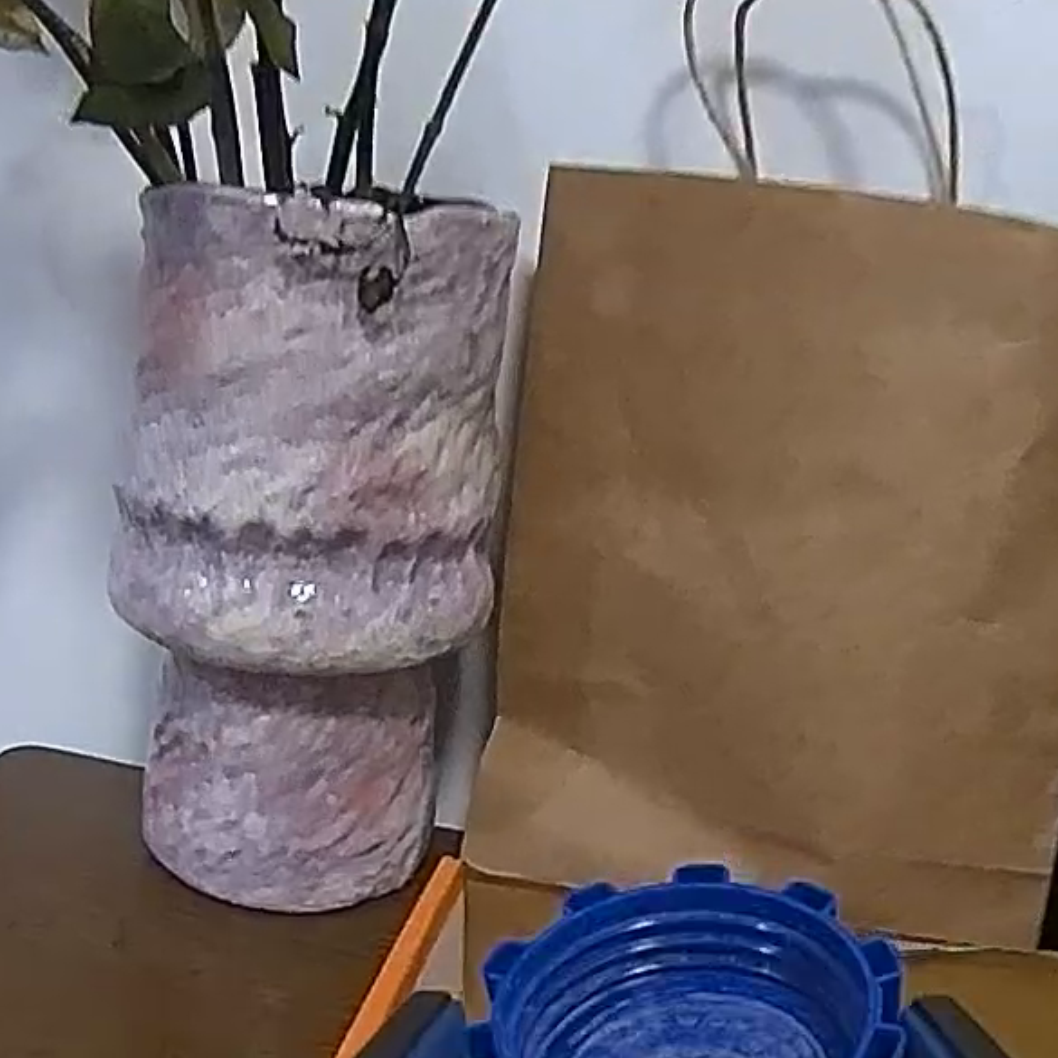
Input: In pixel coordinates, is x of the blue ribbed bottle cap at pixel <679, 1057> minus x of the flower vase at pixel <308, 494> negative or positive?
Output: Positive
Input: Which fits the blank to make this true, farther from or closer to: 'the blue ribbed bottle cap at pixel <679, 1057> is ___ the camera than the flower vase at pixel <308, 494>'?
Output: Closer to
Input: If the camera may only move in a straight line, which of the blue ribbed bottle cap at pixel <679, 1057> or the flower vase at pixel <308, 494> is the shorter trip to bump?
Output: The blue ribbed bottle cap
Input: Swiping on a touchscreen showing this image from the flower vase at pixel <308, 494> straight over to the blue ribbed bottle cap at pixel <679, 1057>, would the swipe go right or left?
Output: Right
